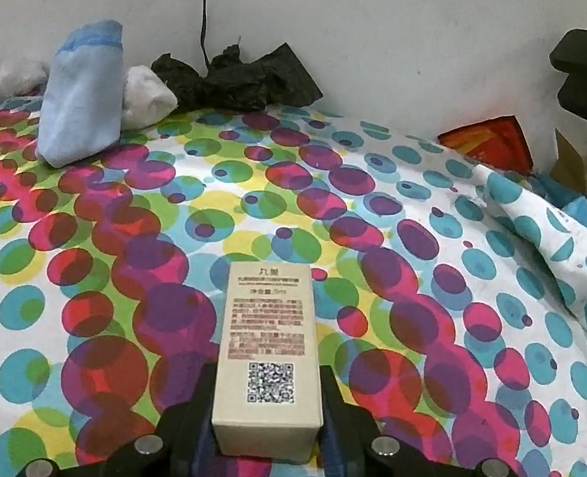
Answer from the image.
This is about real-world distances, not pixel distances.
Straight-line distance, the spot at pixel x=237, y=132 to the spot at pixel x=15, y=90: 9.8 inches.
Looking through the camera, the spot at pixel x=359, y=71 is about 10.9 inches away.
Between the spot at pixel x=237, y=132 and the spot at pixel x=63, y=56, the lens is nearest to the spot at pixel x=63, y=56.
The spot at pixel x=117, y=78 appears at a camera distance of 7.8 inches.
